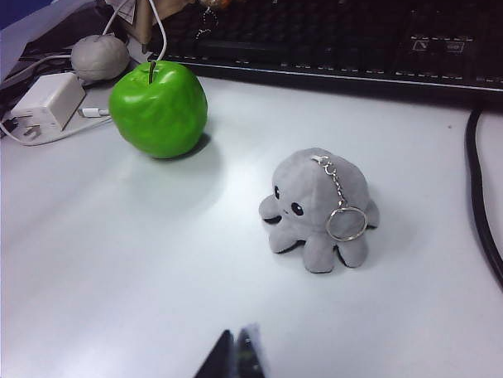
1. Q: in the gripper's own frame, how should the end effector translate to align with the keyboard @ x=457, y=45?
16.7 cm right and 1.4 cm up
2. Looking at the image, does the octopus @ x=304, y=200 sit to the right of the end effector?
Yes
3. How far am I from the green apple, measured at the fingertips?
23.9 cm
4. From the tips of the fingers, how far forward along the approach axis is the keyboard?
28.8 cm
5. How much more forward travel do the fingers need to be level with the octopus @ x=304, y=200?
12.8 cm
